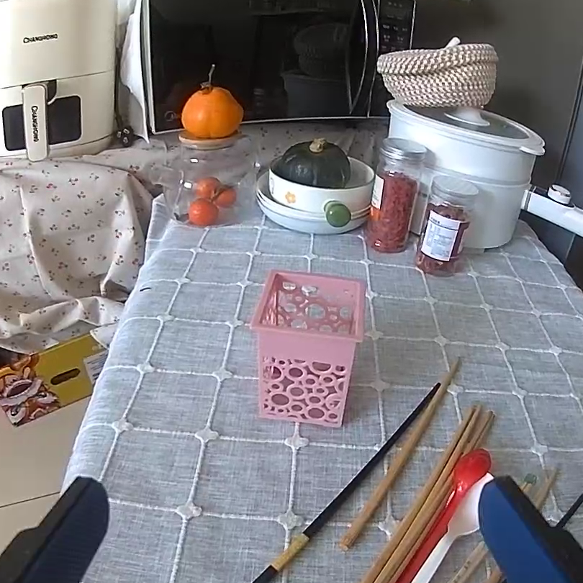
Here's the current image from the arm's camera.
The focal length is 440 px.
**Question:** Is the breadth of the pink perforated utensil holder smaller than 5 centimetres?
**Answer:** no

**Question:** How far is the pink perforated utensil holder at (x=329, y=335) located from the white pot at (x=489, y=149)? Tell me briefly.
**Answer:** approx 36.8 centimetres

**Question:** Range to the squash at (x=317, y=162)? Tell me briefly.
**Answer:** 55.3 centimetres or so.

